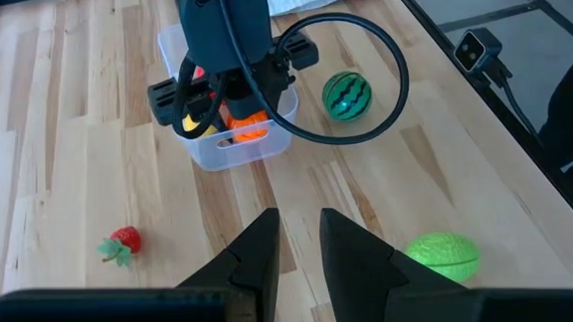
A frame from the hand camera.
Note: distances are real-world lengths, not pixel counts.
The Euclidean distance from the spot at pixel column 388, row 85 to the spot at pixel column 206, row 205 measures 30 cm.
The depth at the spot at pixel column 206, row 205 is 38 cm.
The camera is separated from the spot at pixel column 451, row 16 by 56 cm.
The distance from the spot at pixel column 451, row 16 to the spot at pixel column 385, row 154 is 32 cm.
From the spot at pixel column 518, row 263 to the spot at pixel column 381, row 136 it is 20 cm.
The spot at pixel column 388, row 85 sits 47 cm from the camera.
